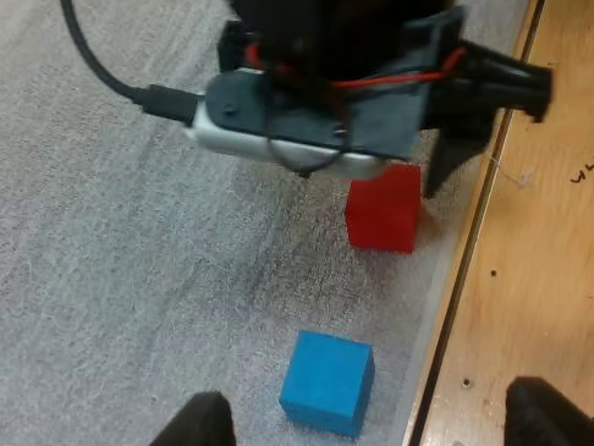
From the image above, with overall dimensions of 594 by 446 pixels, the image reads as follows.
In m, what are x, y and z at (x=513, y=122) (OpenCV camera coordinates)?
(0.144, -0.067, 0.490)

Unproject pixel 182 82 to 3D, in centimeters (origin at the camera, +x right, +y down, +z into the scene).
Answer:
(-8.2, -10.2, 54.2)

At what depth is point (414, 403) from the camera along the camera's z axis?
1.348 ft

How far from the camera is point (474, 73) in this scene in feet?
1.142

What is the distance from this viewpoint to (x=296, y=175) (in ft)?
1.611

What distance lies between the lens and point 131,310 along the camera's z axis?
1.508 ft

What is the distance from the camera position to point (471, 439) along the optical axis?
0.397m

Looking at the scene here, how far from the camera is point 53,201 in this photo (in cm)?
50.6

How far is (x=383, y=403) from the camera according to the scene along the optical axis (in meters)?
0.413

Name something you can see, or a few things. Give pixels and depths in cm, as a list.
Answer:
- blue cube (328, 380): 38.1 cm
- wooden bench (557, 276): 43.4 cm

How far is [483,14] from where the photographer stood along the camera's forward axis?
538mm

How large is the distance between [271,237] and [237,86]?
0.189 m

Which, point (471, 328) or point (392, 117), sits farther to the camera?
point (471, 328)

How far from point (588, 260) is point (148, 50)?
0.343m

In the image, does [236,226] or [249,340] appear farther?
[236,226]

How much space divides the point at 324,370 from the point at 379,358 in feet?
0.172

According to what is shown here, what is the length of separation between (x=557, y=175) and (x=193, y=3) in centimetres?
30.2
